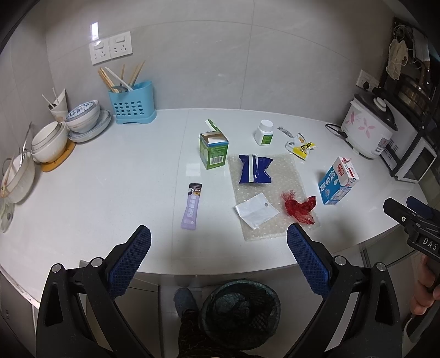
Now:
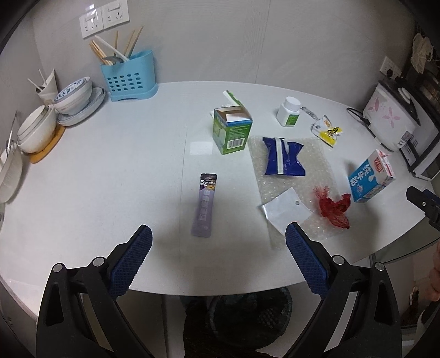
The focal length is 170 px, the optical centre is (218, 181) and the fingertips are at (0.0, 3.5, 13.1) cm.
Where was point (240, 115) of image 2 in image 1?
[219, 138]
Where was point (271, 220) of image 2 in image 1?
[243, 218]
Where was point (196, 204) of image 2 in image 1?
[185, 205]
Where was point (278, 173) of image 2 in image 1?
[249, 181]
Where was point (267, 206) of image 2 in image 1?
[240, 207]
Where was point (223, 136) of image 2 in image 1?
[206, 154]
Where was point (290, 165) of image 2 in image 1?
[259, 175]
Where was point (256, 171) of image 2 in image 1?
[233, 181]
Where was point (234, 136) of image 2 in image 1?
[215, 155]
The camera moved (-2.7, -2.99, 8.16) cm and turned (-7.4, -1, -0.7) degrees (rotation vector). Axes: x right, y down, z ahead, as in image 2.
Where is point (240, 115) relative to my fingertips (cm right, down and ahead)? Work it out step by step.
Same point in image 1: (219, 138)
Lens distortion: too large to triangulate
Depth by eye: about 26.2 cm
Right of the camera: about 3.6 cm
Down from the camera: about -10.8 cm
From the fingertips = (right, down, depth) - fingertips = (3.6, -10.8, 26.2) - (0.0, 3.5, 13.1) = (3.6, -14.3, 13.1) cm
If I closed now, would that point be between the fingertips? no
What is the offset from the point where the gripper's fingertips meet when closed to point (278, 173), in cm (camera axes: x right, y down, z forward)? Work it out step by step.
Same point in image 1: (249, 181)
Lens distortion: too large to triangulate
Depth by eye: about 27.0 cm
Right of the camera: about 10.0 cm
Down from the camera: about -1.3 cm
From the fingertips = (right, down, depth) - fingertips = (10.0, -1.3, 27.0) - (0.0, 3.5, 13.1) = (10.0, -4.8, 13.9) cm
If I closed now, would that point be between the fingertips? no
